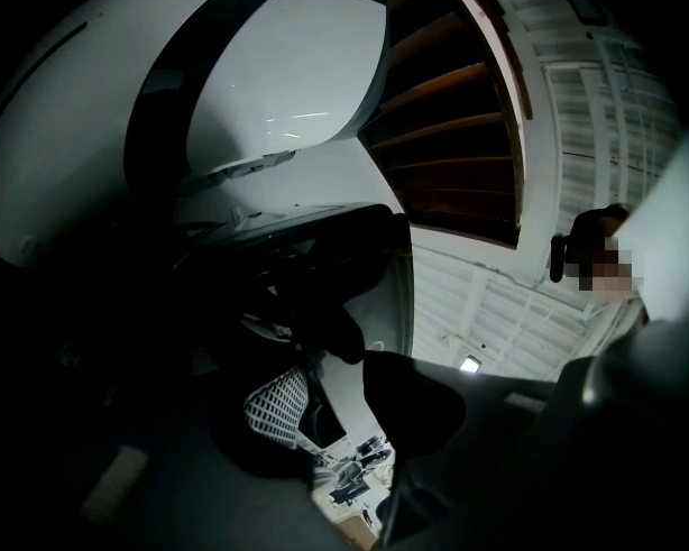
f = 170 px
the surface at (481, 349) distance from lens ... 1.77 m
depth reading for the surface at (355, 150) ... 1.38 m
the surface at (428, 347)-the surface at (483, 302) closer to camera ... the surface at (483, 302)
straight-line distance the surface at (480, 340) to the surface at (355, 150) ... 2.60 m
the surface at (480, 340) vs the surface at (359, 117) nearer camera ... the surface at (359, 117)
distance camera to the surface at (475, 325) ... 1.80 m
